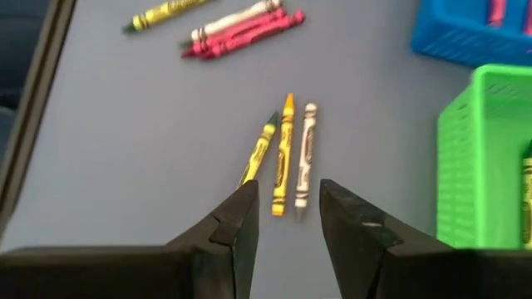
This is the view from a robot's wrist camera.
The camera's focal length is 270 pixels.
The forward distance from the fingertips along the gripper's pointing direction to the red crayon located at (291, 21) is 14 cm.
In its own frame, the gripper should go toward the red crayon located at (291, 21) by 1 cm right and 8 cm up.
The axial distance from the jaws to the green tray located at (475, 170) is 4 cm.
